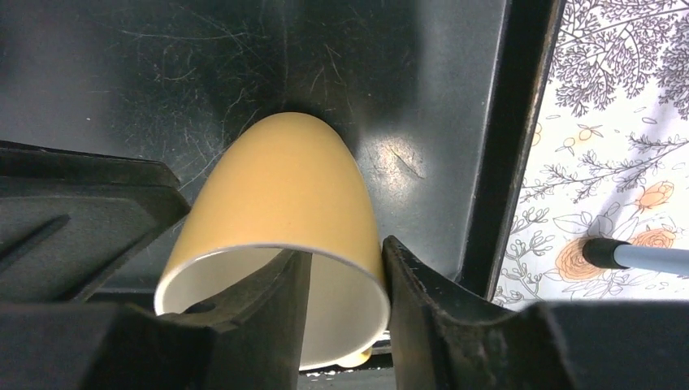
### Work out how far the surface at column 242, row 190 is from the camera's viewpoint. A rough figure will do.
11 centimeters

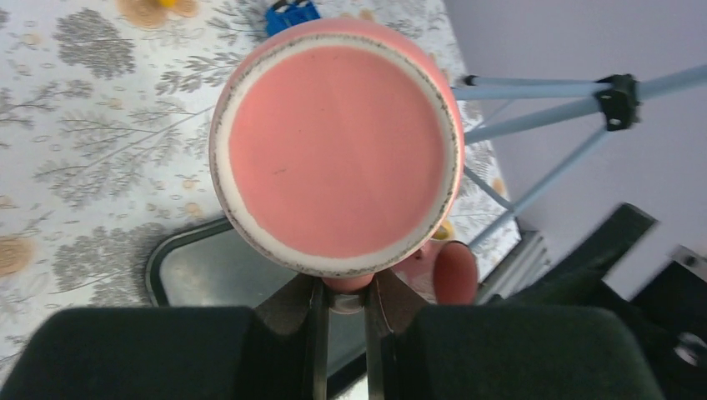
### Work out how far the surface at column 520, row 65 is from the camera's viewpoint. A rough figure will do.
66 centimeters

